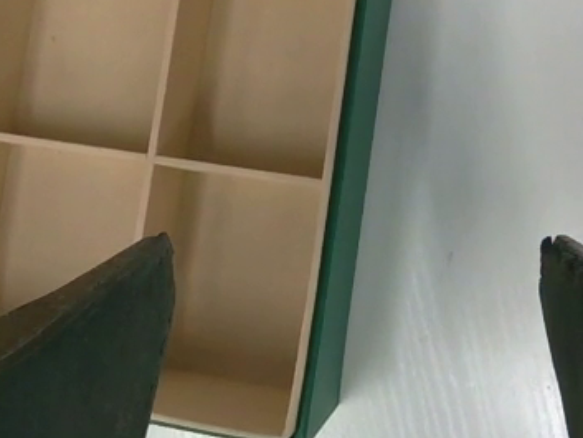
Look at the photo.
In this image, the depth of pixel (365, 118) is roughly 25.2cm.
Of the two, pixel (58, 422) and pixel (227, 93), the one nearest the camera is pixel (58, 422).
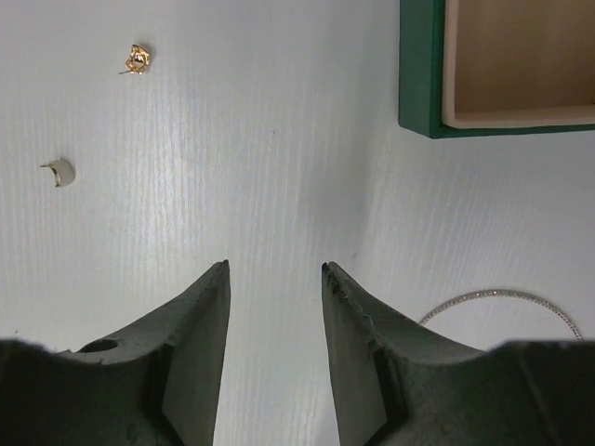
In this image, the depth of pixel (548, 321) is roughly 22.0cm.
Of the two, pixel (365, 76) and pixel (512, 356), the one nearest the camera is pixel (512, 356).
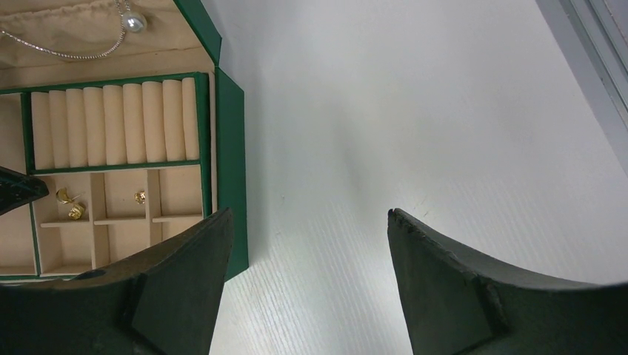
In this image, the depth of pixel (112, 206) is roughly 26.9cm.
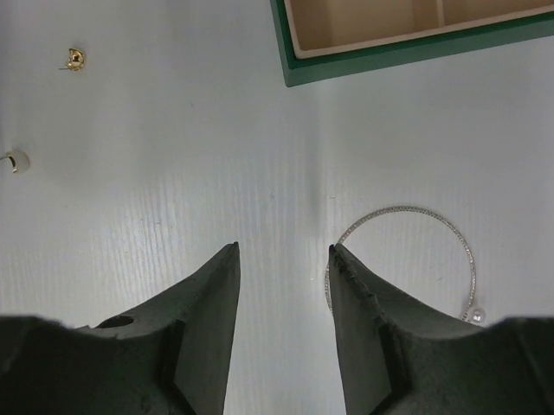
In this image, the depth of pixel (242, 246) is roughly 24.8cm.
